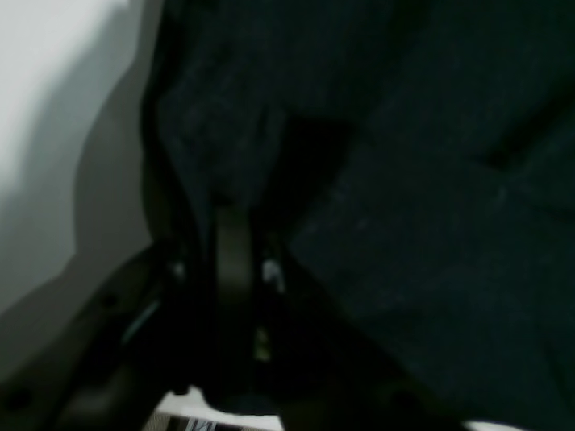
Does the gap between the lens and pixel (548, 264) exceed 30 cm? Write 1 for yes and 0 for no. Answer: 0
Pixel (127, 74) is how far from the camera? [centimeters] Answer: 12.1 cm
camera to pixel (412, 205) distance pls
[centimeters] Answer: 14.8 cm
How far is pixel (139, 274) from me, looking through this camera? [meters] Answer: 0.087 m
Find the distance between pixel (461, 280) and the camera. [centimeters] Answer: 15.7 cm
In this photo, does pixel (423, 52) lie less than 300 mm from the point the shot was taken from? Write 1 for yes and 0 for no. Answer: 1
